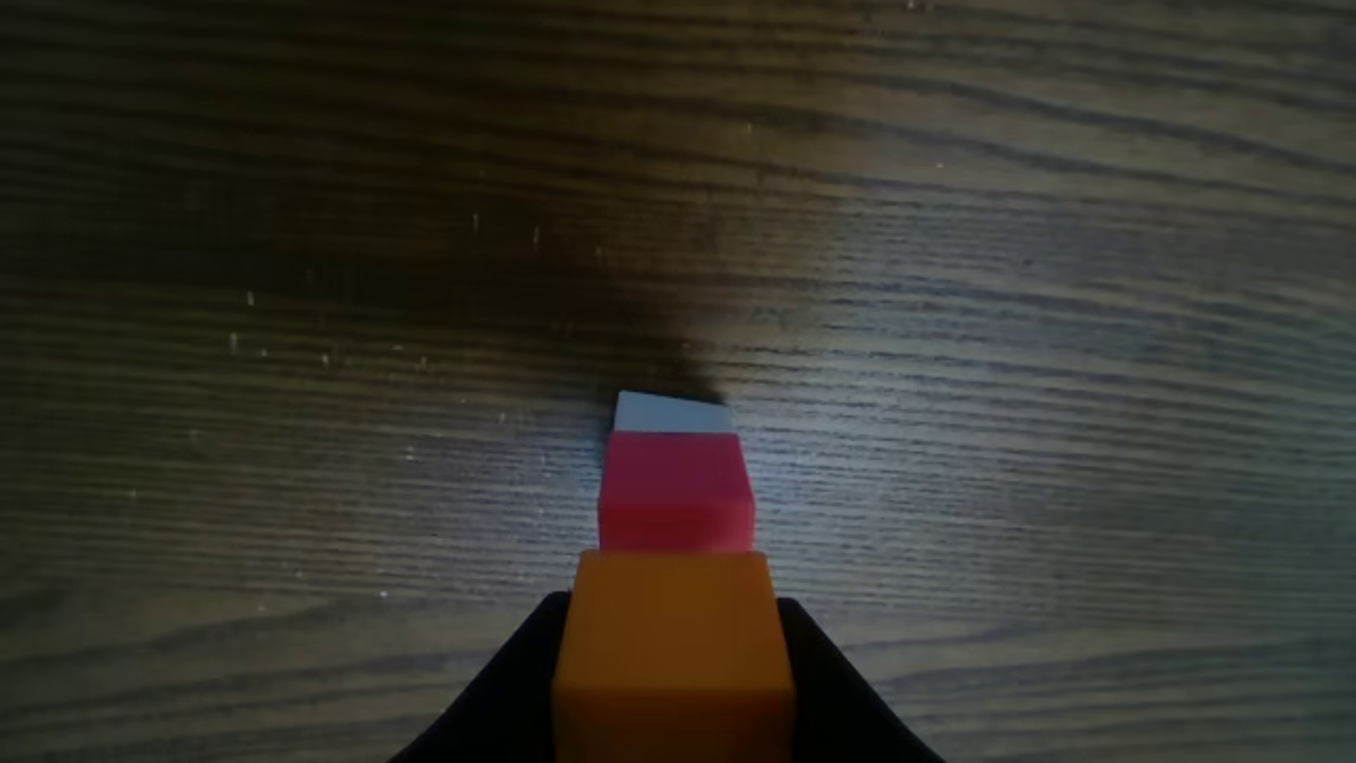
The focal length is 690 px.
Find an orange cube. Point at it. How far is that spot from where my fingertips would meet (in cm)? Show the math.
Where the fingertips would meet: at (666, 636), depth ~ 9.7 cm
Orange cube: at (670, 691), depth ~ 7.4 cm
Forward = object depth - fingertip depth = 7.4 - 9.7 = -2.3 cm
Right of the fingertips ~ 0.0 cm
Down from the fingertips ~ -0.2 cm
Distance = sqrt(forward**2 + right**2 + down**2) = sqrt((-2.3)**2 + 0.0**2 + (-0.2)**2) = 2.3 cm
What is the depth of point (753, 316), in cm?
15.4
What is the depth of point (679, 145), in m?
0.142
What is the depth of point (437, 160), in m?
0.142
